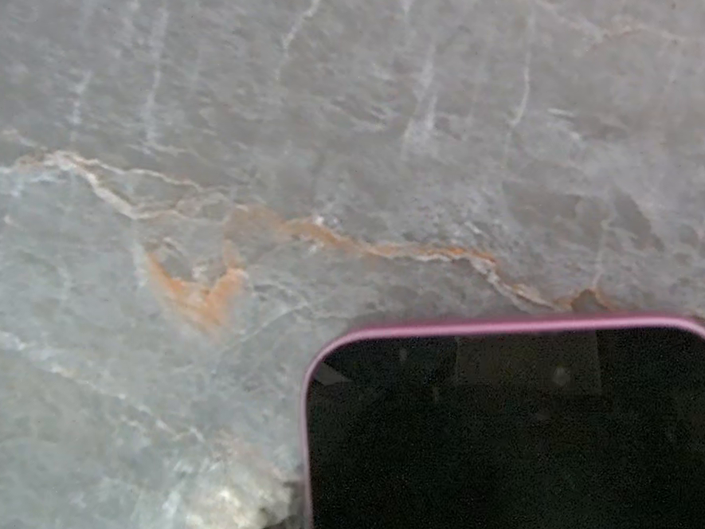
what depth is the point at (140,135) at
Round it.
Maybe 11 centimetres.
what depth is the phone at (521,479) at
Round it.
Maybe 9 centimetres.
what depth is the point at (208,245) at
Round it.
Maybe 11 centimetres.
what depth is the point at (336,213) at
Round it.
Maybe 10 centimetres.
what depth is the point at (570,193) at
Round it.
Maybe 9 centimetres.
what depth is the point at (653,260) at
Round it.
Maybe 8 centimetres.
